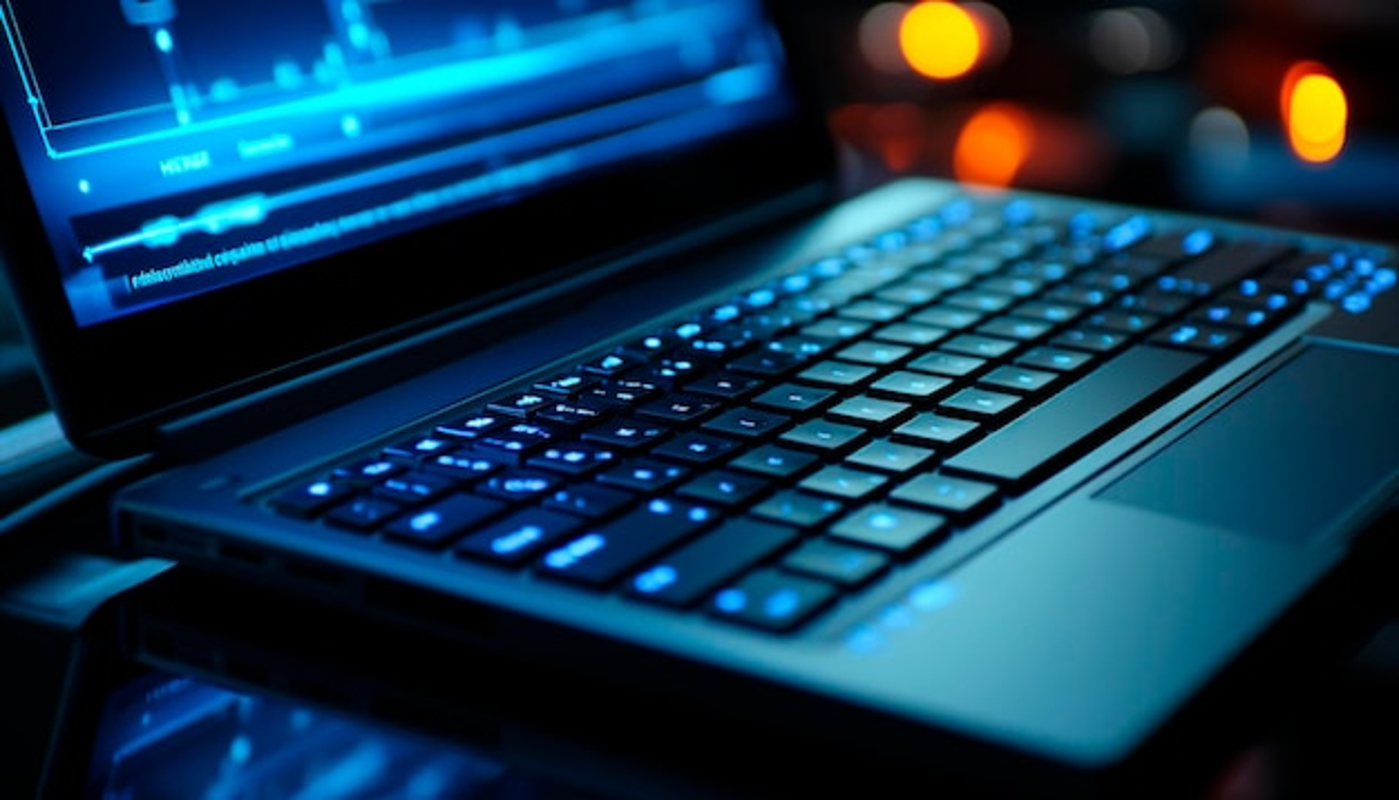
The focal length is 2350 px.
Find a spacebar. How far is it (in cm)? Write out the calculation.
Pixel: (1073, 416)
Endpoints: (948, 470), (1196, 354)
Size in the image = √((1196 - 948)² + (470 - 354)²) = 274 px
True size ≈ 5.4 cm
Distance from the camera = focal length · true size / size in the image = 2350 · 5.4 / 274 = 46.3 cm
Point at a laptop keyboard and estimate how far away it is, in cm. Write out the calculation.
Pixel: (832, 414)
Endpoints: (269, 503), (1368, 253)
Size in the image = √((1368 - 269)² + (503 - 253)²) = 1127 px
True size ≈ 22.3 cm
Distance from the camera = focal length · true size / size in the image = 2350 · 22.3 / 1127 = 46.5 cm
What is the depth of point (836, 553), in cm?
40.2
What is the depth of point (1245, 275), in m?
0.558
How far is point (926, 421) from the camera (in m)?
0.461
